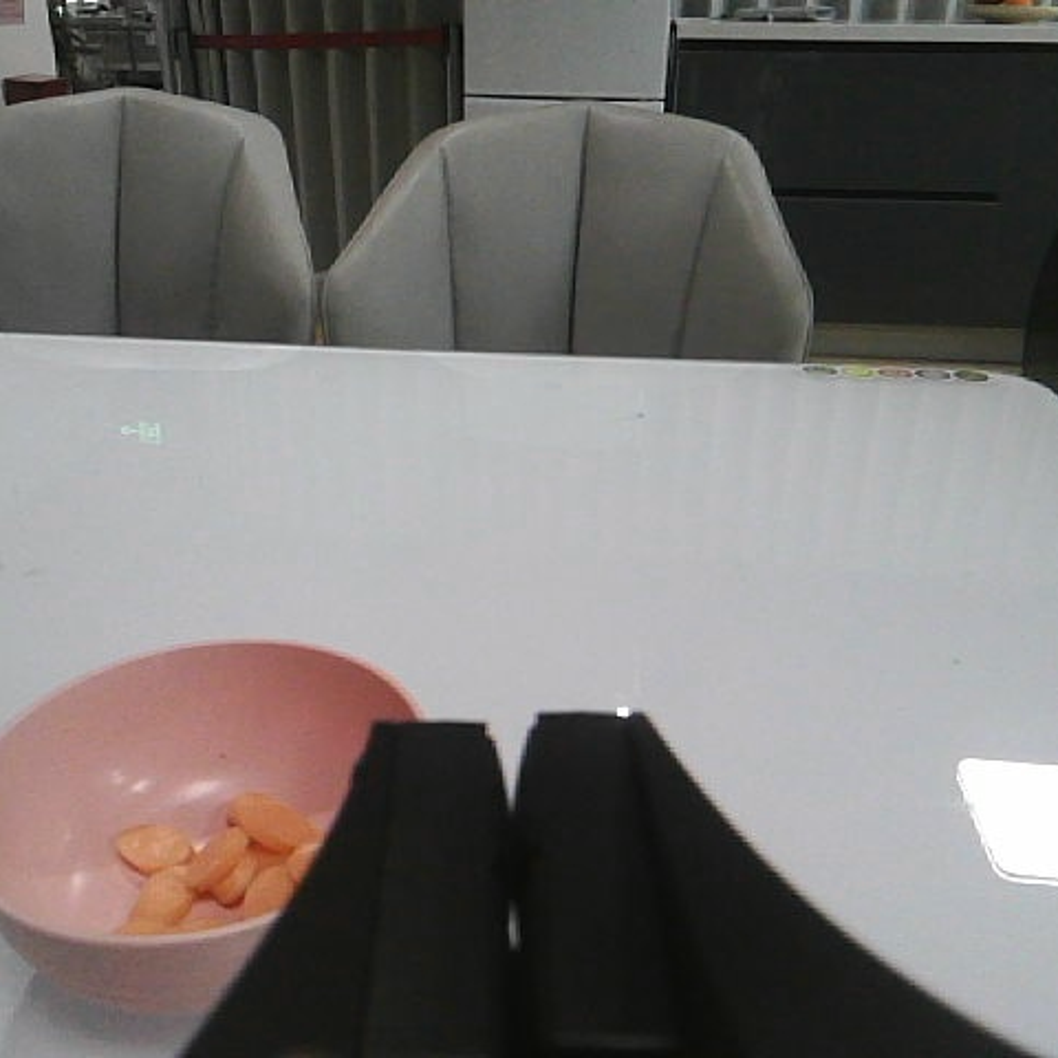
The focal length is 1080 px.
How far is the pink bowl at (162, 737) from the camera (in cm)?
34.8
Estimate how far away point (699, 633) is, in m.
0.50
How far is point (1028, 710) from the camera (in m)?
0.45
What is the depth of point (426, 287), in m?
1.12
